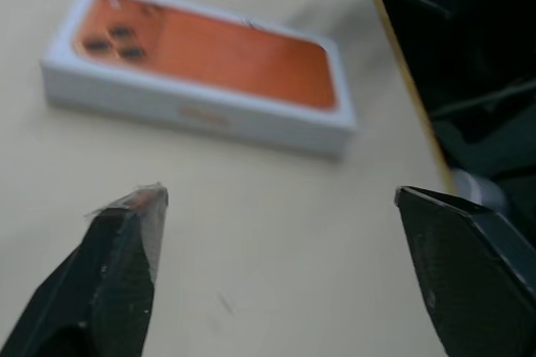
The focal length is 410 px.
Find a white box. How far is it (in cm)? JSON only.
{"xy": [130, 90], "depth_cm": 20.6}
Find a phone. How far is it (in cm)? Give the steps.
Position in the image: (230, 55)
Edge pixels: (80, 24), (330, 74)
Size in pixels = √((330 - 80)² + (74 - 24)²) = 255 px
Actual size ≈ 15.0 cm
Depth = focal length × actual size / size in pixels = 410 × 15.0 / 255 = 24.1 cm
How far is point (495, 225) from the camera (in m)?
0.07
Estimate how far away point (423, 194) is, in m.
0.09
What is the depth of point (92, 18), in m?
0.22
